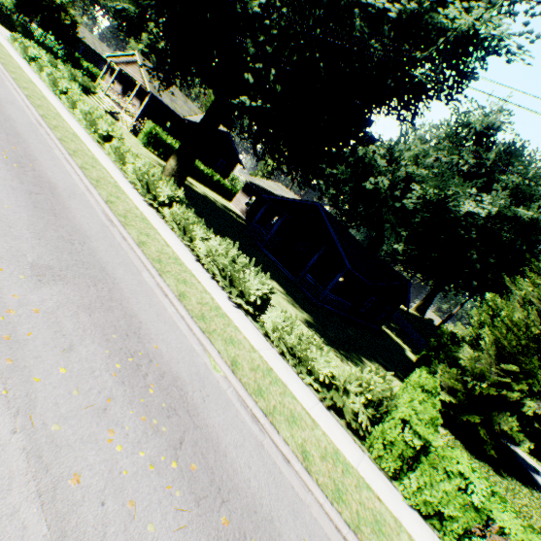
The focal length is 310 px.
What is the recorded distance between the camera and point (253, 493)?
17.2ft

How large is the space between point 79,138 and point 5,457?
1722 centimetres

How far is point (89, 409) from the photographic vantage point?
178 inches

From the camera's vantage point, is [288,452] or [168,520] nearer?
[168,520]

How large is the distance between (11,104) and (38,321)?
14140mm

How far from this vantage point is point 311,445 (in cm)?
735

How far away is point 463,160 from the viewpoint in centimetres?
3447

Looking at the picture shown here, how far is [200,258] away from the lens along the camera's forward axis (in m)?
13.4

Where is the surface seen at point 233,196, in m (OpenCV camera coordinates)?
(-4.92, -9.73, 41.21)

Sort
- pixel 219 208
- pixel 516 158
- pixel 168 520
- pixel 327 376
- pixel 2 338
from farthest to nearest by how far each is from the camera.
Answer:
pixel 516 158, pixel 219 208, pixel 327 376, pixel 2 338, pixel 168 520

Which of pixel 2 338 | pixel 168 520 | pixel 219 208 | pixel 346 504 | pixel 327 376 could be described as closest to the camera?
pixel 168 520

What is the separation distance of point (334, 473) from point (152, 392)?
180 inches

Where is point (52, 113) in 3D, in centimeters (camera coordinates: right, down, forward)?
(-1192, -859, 1694)

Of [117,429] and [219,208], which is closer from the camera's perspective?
[117,429]

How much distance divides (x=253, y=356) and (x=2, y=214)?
701cm

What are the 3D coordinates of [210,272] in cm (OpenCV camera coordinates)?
(-233, 9, 1199)

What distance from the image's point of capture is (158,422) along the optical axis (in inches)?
203

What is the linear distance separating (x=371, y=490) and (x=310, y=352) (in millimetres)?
4124

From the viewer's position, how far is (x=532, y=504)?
1647 centimetres

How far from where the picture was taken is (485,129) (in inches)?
1268

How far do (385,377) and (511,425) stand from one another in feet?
31.1

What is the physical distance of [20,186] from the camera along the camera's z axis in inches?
332

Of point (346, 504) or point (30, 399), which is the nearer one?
point (30, 399)
